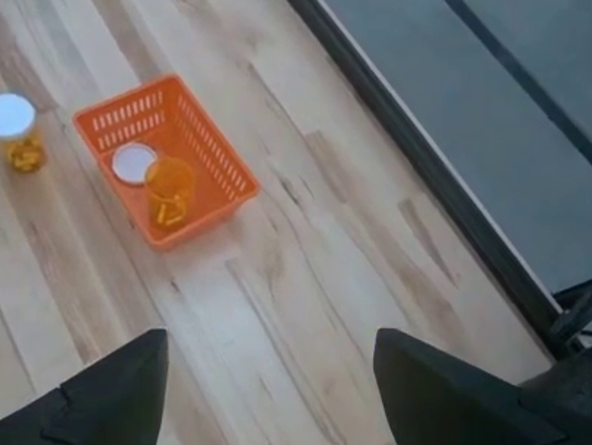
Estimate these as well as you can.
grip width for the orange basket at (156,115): 12 centimeters
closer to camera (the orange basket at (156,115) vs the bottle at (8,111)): the bottle
